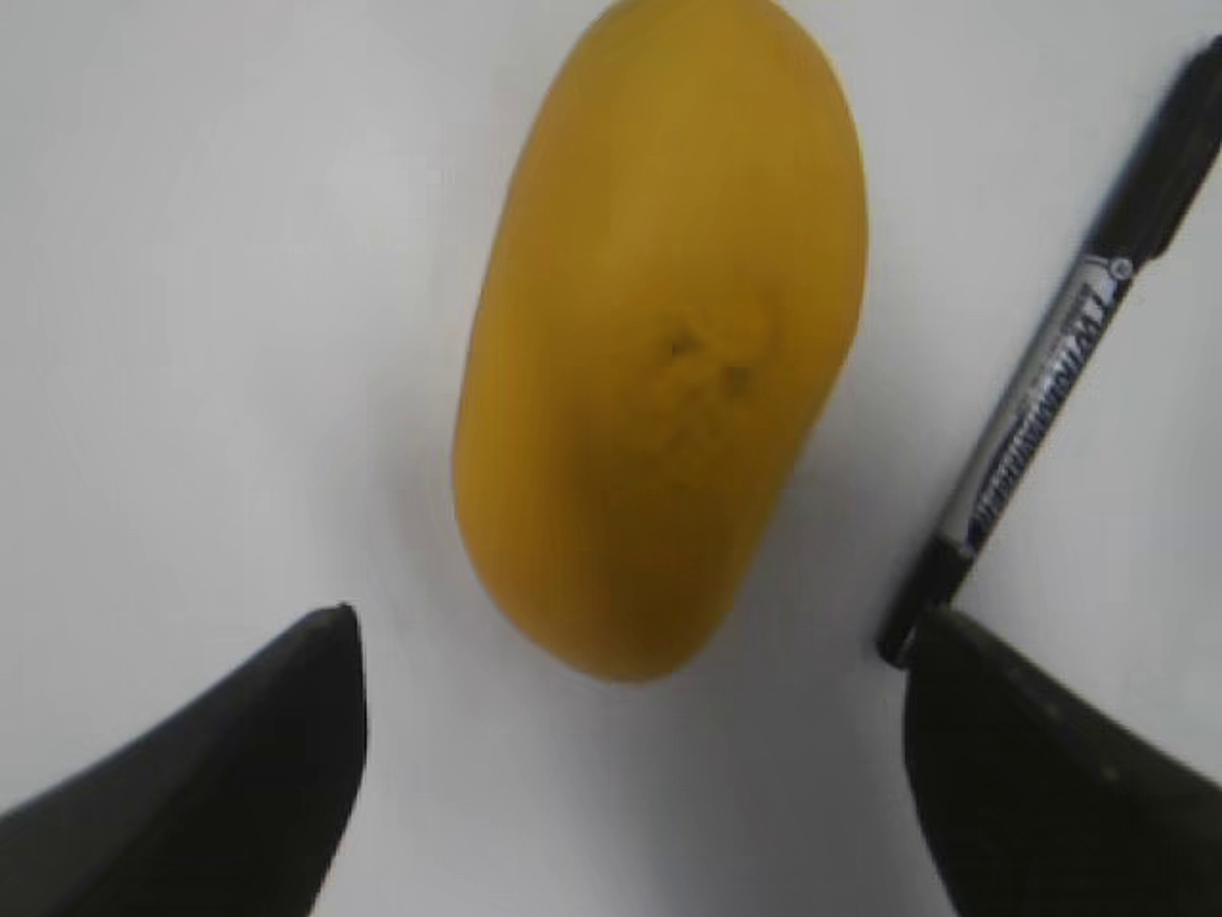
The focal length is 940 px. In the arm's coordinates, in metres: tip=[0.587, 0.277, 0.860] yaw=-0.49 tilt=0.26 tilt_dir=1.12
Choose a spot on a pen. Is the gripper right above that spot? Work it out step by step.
Pen: pixel (1152, 199)
Going straight down, the gripper lands at: (631, 616)
Gap right in the image ≈ 0.101 m
Gap up in the image ≈ 0.072 m
Image right, in the arm's axes = (cos(yaw), sin(yaw)) = (cos(-0.49), sin(-0.49)) = (0.882, -0.471)
Image up, in the arm's axes = (-sin(yaw), cos(yaw)) = (0.471, 0.882)
Move = gap right × image right + gap up × image up = 0.101 × (0.882, -0.471) + 0.072 × (0.471, 0.882) = (0.123, 0.016) m
Target = tip + move = (0.587, 0.277) + (0.123, 0.016) = (0.710, 0.293) m
Length of the move = √(0.123² + 0.016²) = 0.124 m
Lined up (within 0.02 m)? 0.124 ≥ 0.02, so no
